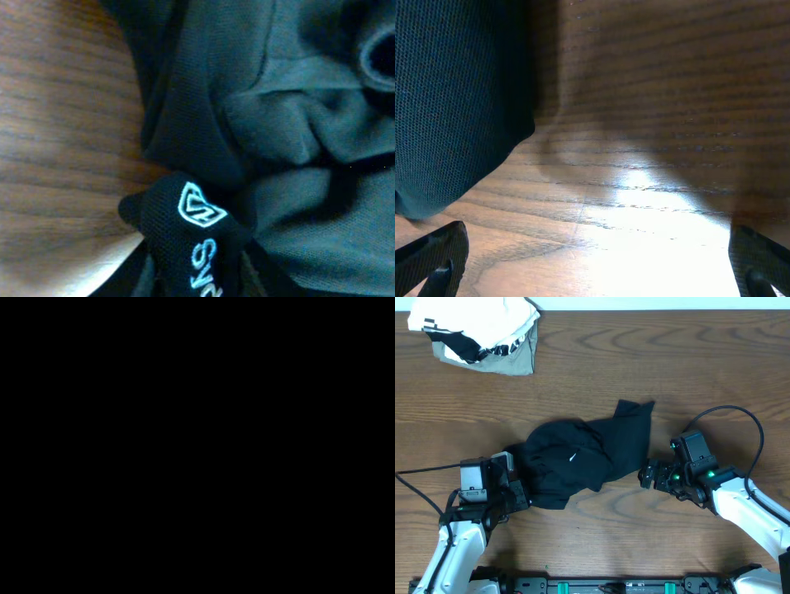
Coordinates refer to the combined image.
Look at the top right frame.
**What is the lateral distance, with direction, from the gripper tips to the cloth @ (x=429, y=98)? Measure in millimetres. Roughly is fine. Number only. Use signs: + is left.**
51

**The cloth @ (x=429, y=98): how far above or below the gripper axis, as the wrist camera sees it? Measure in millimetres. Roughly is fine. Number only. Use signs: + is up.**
51

